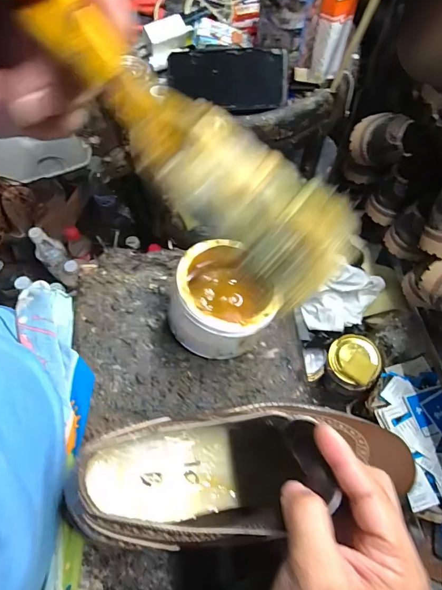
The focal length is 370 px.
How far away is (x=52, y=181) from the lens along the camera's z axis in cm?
112.2

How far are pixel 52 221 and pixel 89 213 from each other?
0.335 ft

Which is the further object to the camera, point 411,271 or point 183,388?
point 411,271

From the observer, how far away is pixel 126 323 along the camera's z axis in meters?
0.40

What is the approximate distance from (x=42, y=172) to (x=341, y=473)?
46.87 inches

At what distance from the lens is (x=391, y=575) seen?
18.5 cm

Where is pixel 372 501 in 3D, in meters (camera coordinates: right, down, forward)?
(0.085, 0.115, 0.203)

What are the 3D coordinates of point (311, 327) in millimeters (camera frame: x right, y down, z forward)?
(193, 69, 785)

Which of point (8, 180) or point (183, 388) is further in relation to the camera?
point (8, 180)

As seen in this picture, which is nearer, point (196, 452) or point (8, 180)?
point (196, 452)

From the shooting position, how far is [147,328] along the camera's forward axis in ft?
1.33

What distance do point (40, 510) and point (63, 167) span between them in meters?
1.08

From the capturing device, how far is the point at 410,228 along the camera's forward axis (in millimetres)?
645

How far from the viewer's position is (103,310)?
405mm

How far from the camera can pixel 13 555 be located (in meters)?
0.24

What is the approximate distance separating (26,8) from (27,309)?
1.103 feet

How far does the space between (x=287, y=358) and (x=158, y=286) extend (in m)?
0.17

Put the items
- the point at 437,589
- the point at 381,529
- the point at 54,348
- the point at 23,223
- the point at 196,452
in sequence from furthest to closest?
the point at 23,223, the point at 437,589, the point at 54,348, the point at 196,452, the point at 381,529

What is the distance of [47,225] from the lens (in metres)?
1.01

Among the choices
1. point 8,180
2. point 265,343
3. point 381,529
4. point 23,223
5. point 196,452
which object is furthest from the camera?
point 8,180

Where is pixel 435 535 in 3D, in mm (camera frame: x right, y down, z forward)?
(378, 424, 640)

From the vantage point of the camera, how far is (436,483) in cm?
63.4

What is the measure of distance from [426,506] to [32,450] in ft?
2.21
